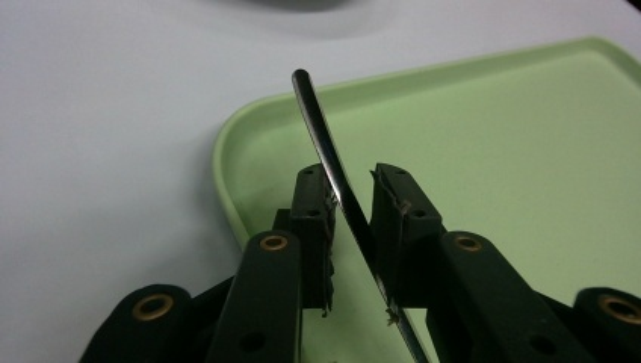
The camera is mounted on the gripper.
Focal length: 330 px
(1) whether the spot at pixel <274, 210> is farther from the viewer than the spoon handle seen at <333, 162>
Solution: yes
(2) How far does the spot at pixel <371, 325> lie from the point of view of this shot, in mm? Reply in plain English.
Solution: From the lens, the spot at pixel <371, 325> is about 111 millimetres away.
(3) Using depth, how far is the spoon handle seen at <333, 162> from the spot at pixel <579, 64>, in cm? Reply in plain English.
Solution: Going straight from the spoon handle seen at <333, 162> to the spot at pixel <579, 64> covers 30.3 centimetres.
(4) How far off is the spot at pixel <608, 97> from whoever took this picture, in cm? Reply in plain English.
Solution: The spot at pixel <608, 97> is at a depth of 26.4 centimetres.
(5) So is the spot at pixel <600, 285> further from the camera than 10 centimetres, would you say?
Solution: yes
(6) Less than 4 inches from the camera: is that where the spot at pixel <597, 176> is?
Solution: no
